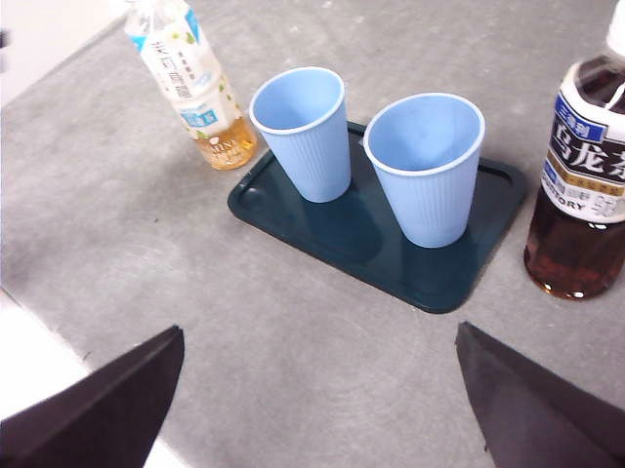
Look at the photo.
depth to the dark oolong bottle at column 586, row 195 ... 9.5 inches.
fingertips → the jasmine tea bottle at column 187, row 73 ... 14.4 inches.
the dark oolong bottle at column 586, row 195 lateral offset ... 5.7 inches to the right.
